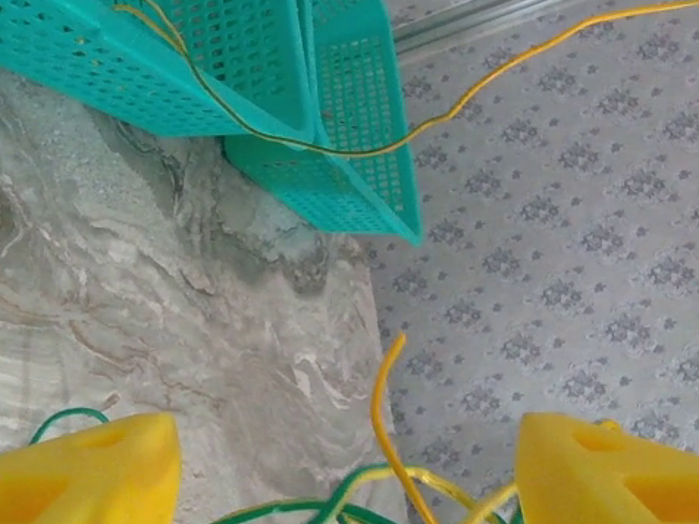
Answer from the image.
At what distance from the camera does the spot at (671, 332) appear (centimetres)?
I'd say 69.5 cm.
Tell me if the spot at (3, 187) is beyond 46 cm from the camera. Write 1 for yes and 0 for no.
0
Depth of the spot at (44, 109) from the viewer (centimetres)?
That's 31.4 cm.
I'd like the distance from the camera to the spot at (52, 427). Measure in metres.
0.274 m from the camera.
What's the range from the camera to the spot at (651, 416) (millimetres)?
691 mm, roughly.
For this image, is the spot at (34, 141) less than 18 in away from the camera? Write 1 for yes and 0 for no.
1
